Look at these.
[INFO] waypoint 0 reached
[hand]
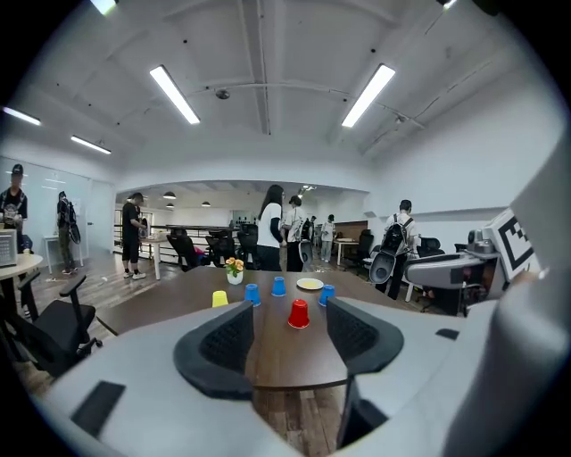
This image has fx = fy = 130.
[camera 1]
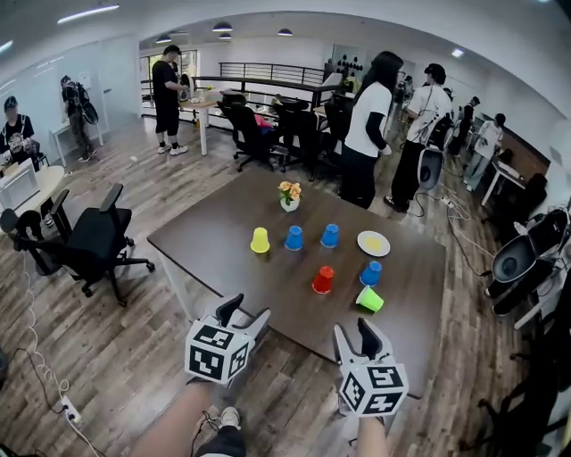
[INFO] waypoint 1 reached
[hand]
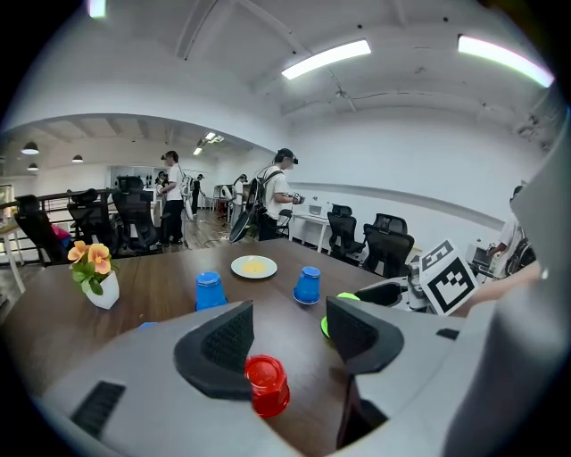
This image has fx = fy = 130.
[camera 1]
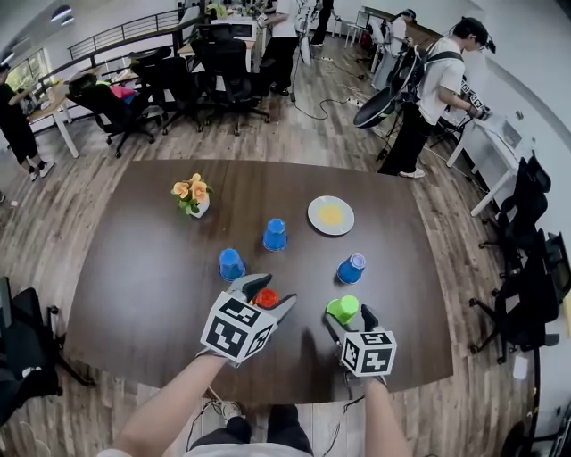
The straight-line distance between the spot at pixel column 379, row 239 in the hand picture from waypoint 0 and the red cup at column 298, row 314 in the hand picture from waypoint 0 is 10.7 feet.
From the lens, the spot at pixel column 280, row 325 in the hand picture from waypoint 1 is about 0.8 feet away.
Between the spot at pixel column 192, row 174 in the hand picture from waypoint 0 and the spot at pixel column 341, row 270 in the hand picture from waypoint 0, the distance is 14.7 feet.
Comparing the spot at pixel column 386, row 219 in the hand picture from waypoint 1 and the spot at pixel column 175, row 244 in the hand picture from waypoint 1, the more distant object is the spot at pixel column 175, row 244 in the hand picture from waypoint 1.
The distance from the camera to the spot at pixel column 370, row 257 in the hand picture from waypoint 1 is 4.5 feet.
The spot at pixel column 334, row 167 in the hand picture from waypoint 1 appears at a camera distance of 7.7 feet.
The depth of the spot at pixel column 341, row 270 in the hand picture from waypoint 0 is 10.8 feet.
